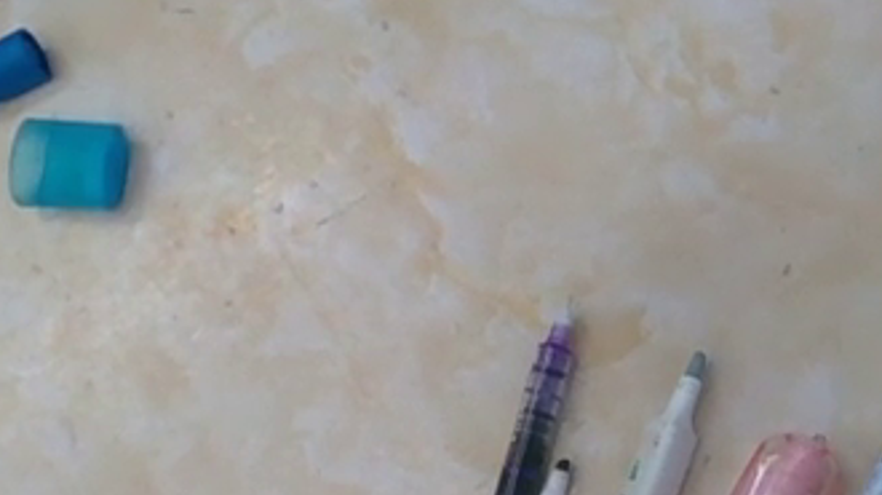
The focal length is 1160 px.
Looking at the white pen at x=658, y=472 and the teal cap at x=68, y=153, the camera sits closer to the white pen.
The white pen at x=658, y=472 and the teal cap at x=68, y=153 sit about 7 in from each other.
